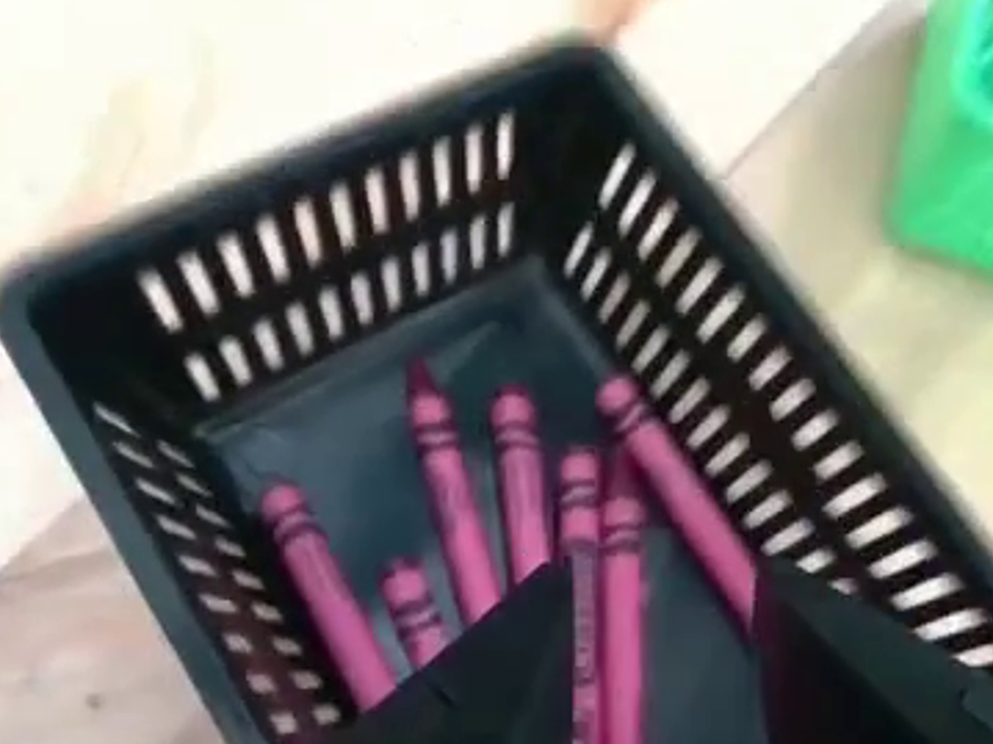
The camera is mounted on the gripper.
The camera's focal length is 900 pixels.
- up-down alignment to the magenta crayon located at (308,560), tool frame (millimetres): down: 26
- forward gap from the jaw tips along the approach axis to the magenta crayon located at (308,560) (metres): 0.06
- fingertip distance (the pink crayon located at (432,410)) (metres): 0.10
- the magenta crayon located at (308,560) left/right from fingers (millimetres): left: 66
